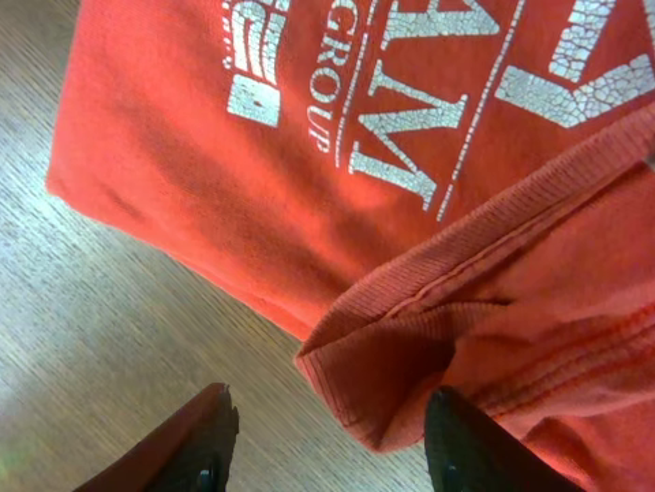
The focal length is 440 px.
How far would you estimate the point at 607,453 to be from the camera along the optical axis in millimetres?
117

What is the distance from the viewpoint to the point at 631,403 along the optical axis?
109 mm

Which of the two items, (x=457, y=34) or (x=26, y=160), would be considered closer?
(x=457, y=34)

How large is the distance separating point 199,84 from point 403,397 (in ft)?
0.331

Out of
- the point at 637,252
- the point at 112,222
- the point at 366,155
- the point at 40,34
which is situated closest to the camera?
the point at 637,252

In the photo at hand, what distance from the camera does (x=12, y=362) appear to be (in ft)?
0.670

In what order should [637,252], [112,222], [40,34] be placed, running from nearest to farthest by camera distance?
[637,252]
[112,222]
[40,34]

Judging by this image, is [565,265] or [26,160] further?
[26,160]

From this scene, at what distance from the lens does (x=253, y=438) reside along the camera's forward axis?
0.176 m

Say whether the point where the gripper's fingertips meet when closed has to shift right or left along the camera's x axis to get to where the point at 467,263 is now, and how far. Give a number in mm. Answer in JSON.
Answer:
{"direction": "right", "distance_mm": 33}

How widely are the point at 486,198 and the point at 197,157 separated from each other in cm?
8.2

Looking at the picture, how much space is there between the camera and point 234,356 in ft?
0.567

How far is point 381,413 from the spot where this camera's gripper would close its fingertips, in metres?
0.024

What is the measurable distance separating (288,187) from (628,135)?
8.0 cm

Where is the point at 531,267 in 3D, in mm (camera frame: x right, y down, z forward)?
(48, 5, 103)

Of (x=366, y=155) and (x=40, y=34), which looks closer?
(x=366, y=155)

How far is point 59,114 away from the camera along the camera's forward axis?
142mm

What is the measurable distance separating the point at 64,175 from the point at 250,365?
0.094 m

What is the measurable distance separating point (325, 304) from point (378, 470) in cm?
7.7

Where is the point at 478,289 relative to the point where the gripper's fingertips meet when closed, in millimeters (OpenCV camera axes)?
(37, -24, 14)

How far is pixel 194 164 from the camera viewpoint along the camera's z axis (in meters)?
0.131

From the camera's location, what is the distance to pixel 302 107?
115 millimetres

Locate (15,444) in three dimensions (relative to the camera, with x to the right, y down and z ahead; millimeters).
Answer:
(-151, 96, 212)

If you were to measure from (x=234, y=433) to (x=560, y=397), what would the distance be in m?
0.080

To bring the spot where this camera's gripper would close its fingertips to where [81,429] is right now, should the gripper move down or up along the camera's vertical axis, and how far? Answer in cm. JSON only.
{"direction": "down", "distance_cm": 4.9}

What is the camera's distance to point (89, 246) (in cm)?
18.3

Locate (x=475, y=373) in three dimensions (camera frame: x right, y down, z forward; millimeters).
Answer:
(38, 33, 114)
